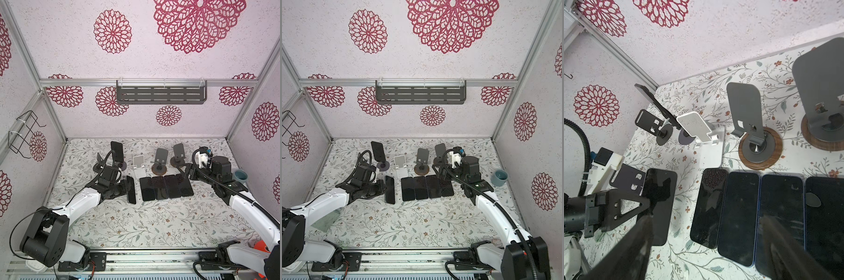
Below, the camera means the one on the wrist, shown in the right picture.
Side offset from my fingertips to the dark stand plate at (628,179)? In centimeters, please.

Left by 21.0 centimeters.

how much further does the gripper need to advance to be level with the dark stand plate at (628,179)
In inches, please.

10.5 inches.

